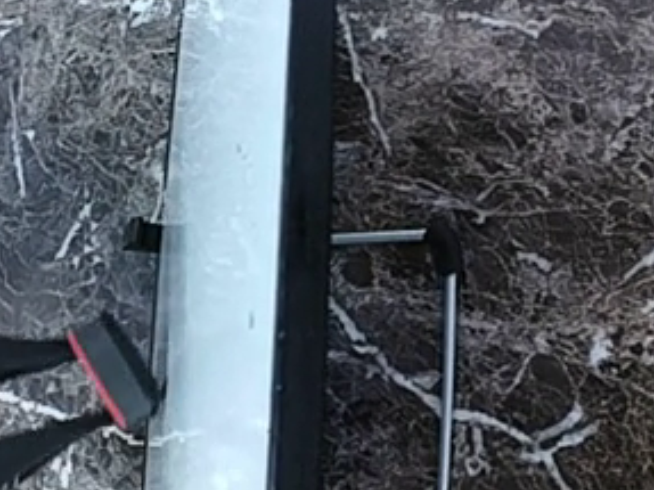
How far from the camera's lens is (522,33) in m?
0.342

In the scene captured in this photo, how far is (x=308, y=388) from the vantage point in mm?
88

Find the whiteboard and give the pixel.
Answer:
(231, 90)

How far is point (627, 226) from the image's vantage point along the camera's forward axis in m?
0.307

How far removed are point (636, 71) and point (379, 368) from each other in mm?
172

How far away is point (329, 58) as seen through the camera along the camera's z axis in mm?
94

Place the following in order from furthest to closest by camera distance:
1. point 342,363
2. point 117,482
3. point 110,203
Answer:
point 110,203 > point 117,482 > point 342,363

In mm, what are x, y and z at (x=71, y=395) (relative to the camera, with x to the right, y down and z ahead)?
(-142, 86, 417)

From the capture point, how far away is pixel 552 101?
0.330m

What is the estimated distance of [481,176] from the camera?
0.339 metres

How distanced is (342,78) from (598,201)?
0.139 metres

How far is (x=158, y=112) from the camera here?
1.401ft

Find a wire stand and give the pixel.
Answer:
(445,397)

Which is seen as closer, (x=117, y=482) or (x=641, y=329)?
(x=641, y=329)

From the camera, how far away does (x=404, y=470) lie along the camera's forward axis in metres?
0.330

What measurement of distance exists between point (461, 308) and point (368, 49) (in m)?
0.136

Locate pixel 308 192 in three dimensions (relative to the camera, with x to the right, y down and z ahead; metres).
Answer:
(-0.002, -0.006, 0.091)

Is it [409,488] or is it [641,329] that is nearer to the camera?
[641,329]

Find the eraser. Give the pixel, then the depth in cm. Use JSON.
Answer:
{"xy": [117, 372], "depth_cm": 26.4}
